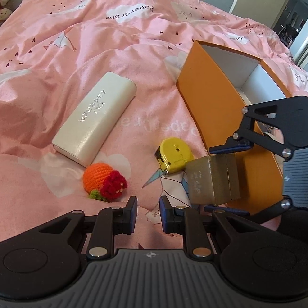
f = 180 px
Using depth, how far is point <132, 51> from the orange box at <219, 113>? Report lengths in centimetres. Leave out the unit.
Answer: 22.3
Using depth, how far is point <4, 157> from point <250, 27>? Report lengths in centimetres. Leave out the unit.
Answer: 135.2
Using depth, how far is point <179, 221> from point <120, 146>? Report lengths in centimetres. Leave out the unit.
Answer: 16.5
Using depth, how far is point <10, 88> from point <150, 236>? Report lengths in centimetres. Leave out the unit.
Answer: 26.6
Can you tell how far point <150, 236> is from the camera? Report lengths in centimetres. Leave out the unit.
Answer: 17.8
How far is point <132, 51> from me, looking through this camera? Report lengths in centimetres. Leave out the unit.
Answer: 32.4
